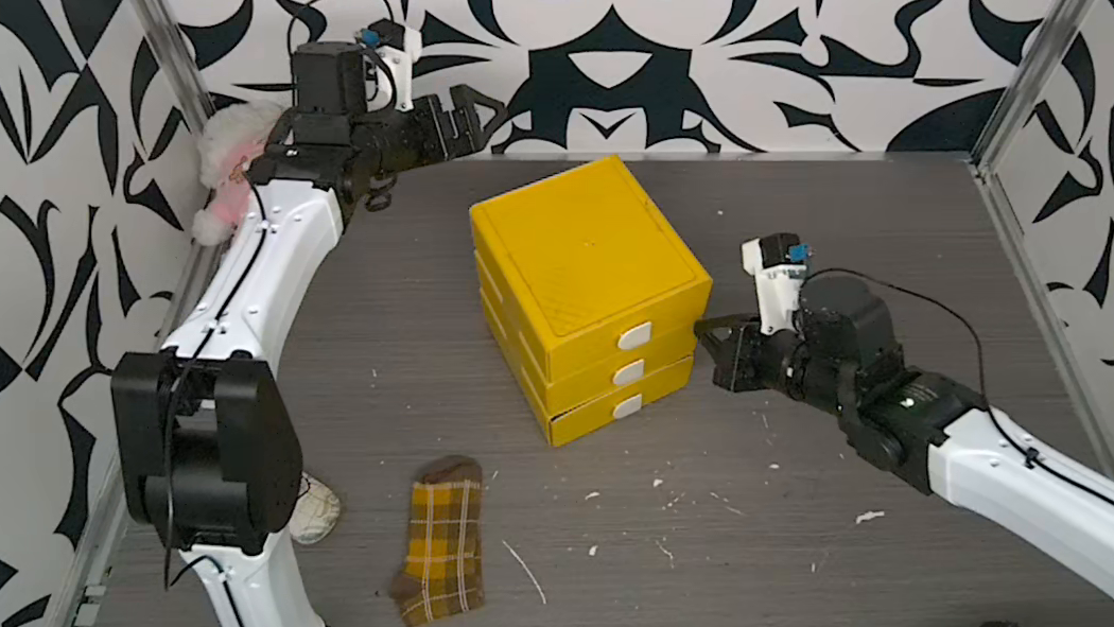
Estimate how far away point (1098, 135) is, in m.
1.032
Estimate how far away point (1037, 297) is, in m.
1.127
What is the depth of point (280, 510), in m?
0.529
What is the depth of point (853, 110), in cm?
121.1
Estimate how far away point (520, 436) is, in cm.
94.8
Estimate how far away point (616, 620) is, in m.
0.824
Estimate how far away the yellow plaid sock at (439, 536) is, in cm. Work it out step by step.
Edges: (439, 453), (439, 620)
Physical span ≈ 17.5 cm
Span in pixels = 620 - 453 = 167 px
Focal length ≈ 800 px
Depth = focal length · physical span / span in pixels = 800 · 17.5 / 167 = 83.8 cm
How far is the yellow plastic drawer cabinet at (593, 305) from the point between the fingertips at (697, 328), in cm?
11.5
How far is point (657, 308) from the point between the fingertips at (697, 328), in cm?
5.9
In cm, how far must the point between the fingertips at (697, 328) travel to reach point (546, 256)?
17.3
